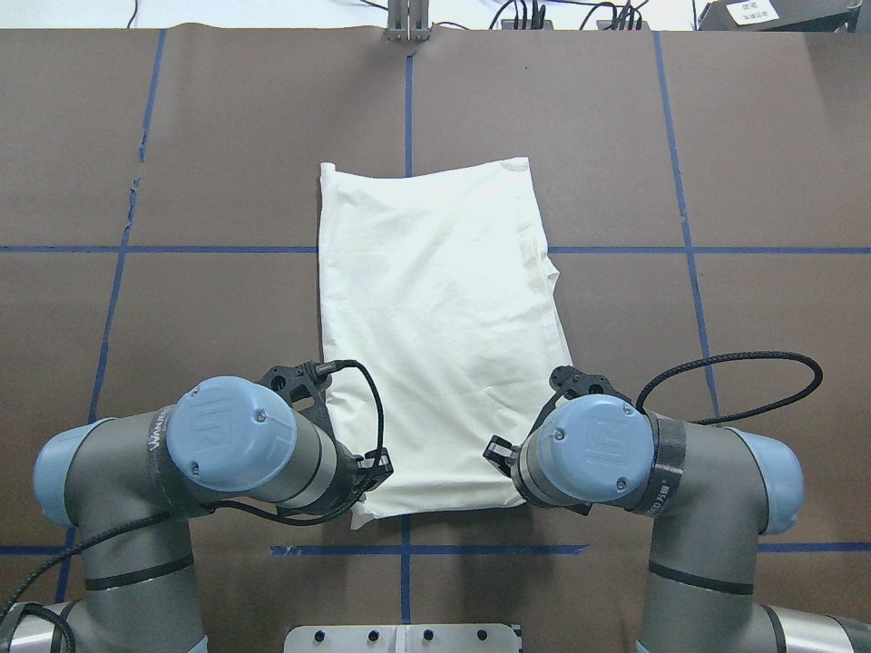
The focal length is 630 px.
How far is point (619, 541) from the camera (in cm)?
76.3
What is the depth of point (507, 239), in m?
0.896
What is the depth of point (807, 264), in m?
0.896
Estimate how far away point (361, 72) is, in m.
1.010
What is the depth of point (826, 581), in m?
0.753
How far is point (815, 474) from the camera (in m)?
0.793
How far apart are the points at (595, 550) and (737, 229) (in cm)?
50.1
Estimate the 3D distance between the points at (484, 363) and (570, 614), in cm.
31.6
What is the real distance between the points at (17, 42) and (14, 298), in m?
0.463
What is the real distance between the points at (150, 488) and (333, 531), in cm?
35.2
